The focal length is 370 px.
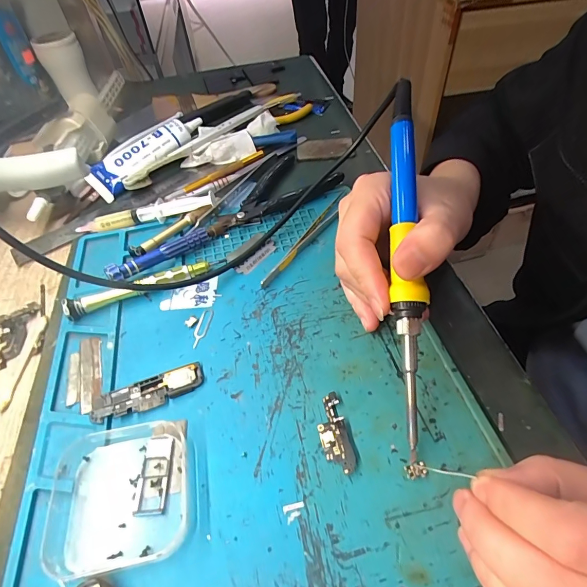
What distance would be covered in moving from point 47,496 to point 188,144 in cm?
33.3

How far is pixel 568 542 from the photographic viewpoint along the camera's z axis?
0.389 feet

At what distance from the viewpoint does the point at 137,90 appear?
56.4cm

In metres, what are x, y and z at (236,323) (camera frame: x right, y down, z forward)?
(-0.040, 0.021, 0.259)

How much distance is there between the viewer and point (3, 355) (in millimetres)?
258

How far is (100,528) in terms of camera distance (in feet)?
0.584

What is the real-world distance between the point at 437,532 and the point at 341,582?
50 mm

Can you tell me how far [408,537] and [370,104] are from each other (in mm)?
1173

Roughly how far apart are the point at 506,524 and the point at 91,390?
9.07 inches

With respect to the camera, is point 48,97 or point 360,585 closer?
point 360,585

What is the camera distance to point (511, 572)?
0.421 feet

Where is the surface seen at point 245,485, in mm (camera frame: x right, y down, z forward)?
(-25, 100, 191)

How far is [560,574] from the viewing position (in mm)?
119

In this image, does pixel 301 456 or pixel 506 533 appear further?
pixel 301 456

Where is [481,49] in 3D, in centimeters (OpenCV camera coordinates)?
(36.5, -47.4, 71.5)

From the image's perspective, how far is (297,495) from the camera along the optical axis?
18.6 centimetres

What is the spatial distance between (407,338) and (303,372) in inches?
2.72

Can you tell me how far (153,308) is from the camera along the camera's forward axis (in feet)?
0.897

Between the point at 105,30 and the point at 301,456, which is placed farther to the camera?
the point at 105,30

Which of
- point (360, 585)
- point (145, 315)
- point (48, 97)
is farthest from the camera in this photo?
point (48, 97)

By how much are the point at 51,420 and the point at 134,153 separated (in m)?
0.273

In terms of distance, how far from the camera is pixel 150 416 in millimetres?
217

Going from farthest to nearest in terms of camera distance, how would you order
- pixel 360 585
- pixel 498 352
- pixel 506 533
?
1. pixel 498 352
2. pixel 360 585
3. pixel 506 533
